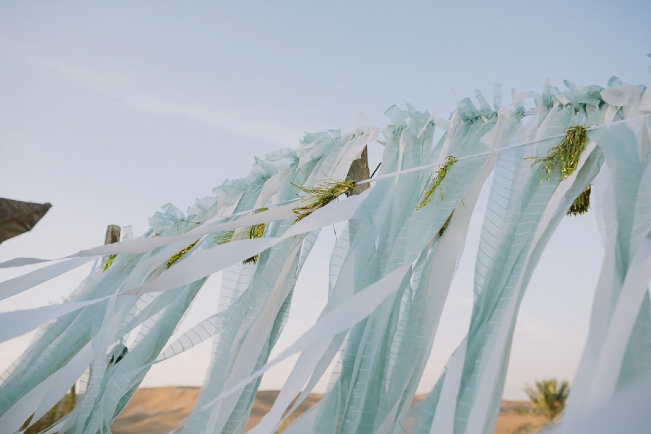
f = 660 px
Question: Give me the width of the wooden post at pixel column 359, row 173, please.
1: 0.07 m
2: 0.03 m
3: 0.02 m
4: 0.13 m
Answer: 1

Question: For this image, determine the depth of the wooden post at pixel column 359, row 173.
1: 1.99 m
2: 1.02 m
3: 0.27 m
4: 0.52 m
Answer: 1

